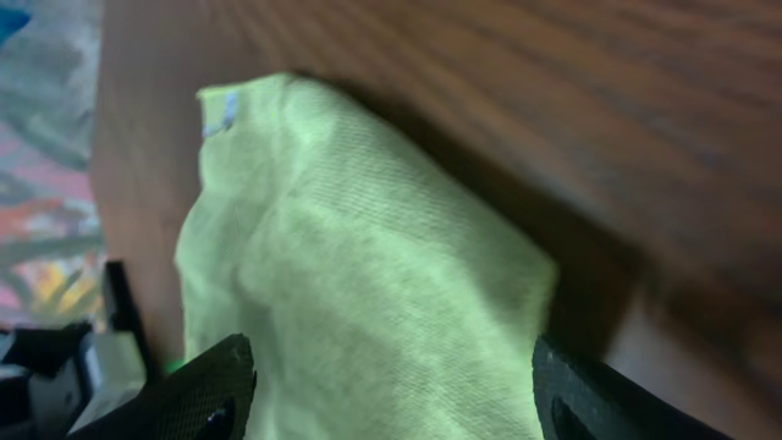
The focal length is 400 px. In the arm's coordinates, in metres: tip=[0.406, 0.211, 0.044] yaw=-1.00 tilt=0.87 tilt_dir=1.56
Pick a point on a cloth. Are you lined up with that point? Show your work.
Cloth: pixel (351, 262)
Going straight down, the gripper lands at: (484, 328)
Offset right in the image ~ -0.073 m
Offset up in the image ~ 0.015 m
Image right, in the arm's axes = (cos(yaw), sin(yaw)) = (cos(-1.00), sin(-1.00)) = (0.540, -0.841)
Image up, in the arm's axes = (-sin(yaw), cos(yaw)) = (0.841, 0.540)
Move = offset right * image right + offset up * image up = -0.073 * (0.540, -0.841) + 0.015 * (0.841, 0.540) = (-0.027, 0.069) m
Target = tip + move = (0.406, 0.211) + (-0.027, 0.069) = (0.379, 0.280) m
Length of the move = sqrt((-0.027)**2 + 0.069**2) = 0.074 m
Lined up (within 0.02 m)? 0.074 >= 0.02, so no
